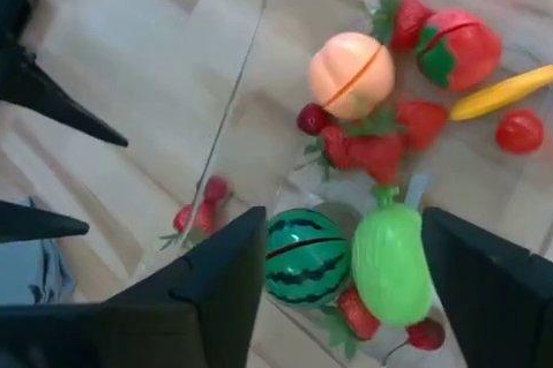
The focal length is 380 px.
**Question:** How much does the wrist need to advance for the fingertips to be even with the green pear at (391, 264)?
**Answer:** That'd be 0.083 m.

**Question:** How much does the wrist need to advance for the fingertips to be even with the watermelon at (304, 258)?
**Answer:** That'd be 0.090 m.

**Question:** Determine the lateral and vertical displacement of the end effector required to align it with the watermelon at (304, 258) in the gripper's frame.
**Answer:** Go 0.020 m to the left and 0.076 m down.

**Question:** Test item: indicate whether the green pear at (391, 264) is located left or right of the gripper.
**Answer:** Right.

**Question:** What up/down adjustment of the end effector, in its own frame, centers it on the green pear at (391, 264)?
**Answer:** You'd move 0.075 m down.

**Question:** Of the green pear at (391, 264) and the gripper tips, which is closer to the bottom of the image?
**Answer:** The green pear at (391, 264) is closer to the bottom edge than the gripper tips.

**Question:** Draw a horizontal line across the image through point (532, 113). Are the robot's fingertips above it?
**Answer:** No.

